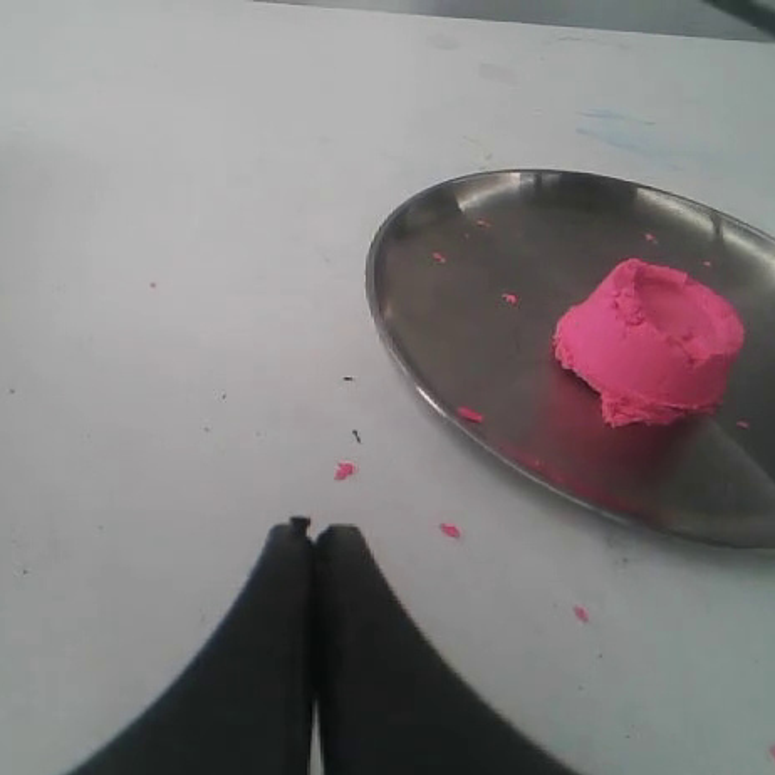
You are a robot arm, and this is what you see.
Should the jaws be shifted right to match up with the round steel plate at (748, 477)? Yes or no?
Yes
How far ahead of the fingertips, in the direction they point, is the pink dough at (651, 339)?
21.6 cm
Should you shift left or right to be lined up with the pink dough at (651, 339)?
Right
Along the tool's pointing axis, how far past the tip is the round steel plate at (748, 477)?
19.7 cm
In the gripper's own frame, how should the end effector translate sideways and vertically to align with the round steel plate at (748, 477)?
Right 17.6 cm / down 8.7 cm
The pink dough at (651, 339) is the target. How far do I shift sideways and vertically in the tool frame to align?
Right 13.8 cm / down 3.6 cm
